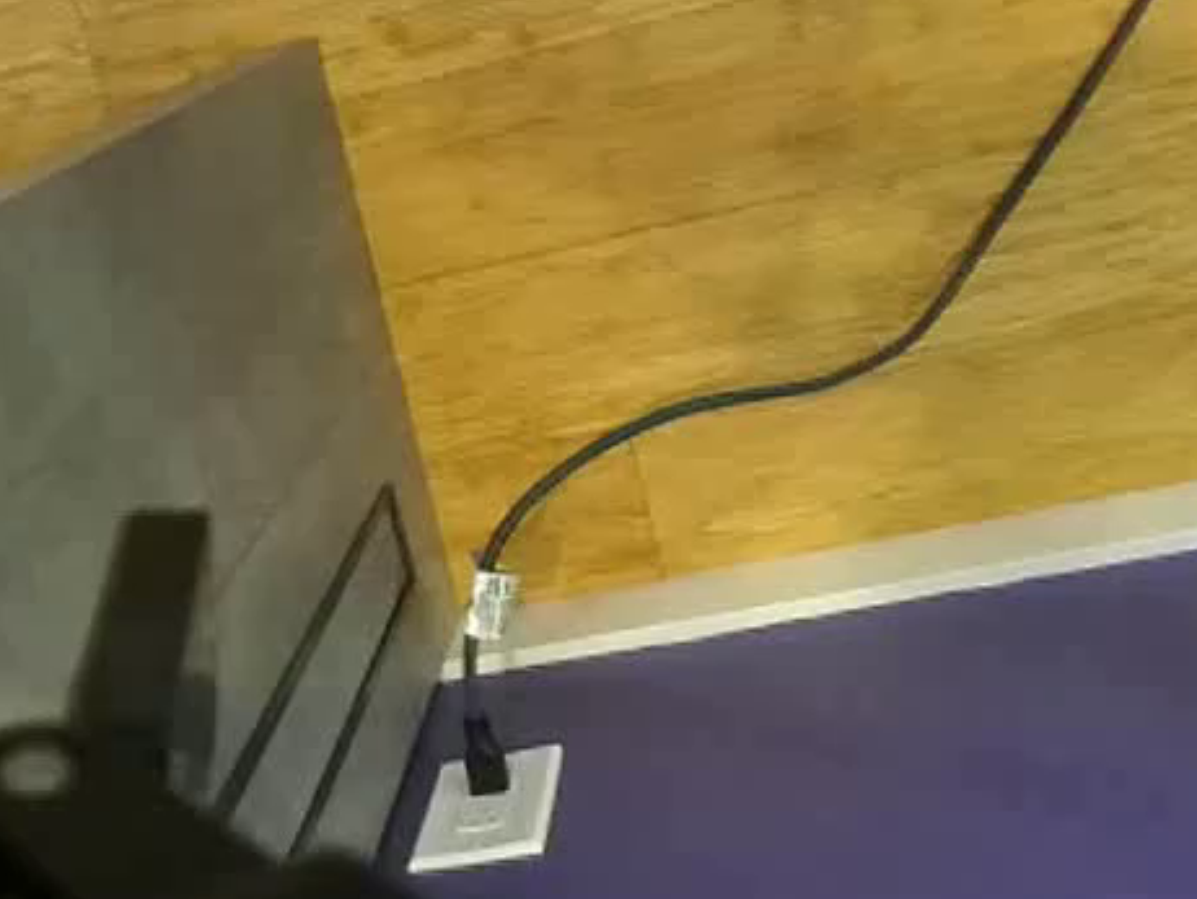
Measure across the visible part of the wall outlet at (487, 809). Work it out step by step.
Actual size ≈ 7.9 cm
Opposite edges: (423, 820), (556, 798)
Apparent size = sqrt((556 - 423)^2 + (820 - 798)^2) = 135 px
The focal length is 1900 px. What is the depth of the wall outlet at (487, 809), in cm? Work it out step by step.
Distance = focal length * actual size / apparent size = 1900 * 7.9 / 135 = 111.2 cm
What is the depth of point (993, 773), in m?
0.994
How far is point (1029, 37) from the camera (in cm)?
117.3
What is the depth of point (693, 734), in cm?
113.1
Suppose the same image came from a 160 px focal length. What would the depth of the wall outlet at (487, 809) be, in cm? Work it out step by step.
Distance = focal length * actual size / apparent size = 160 * 7.9 / 135 = 9.4 cm
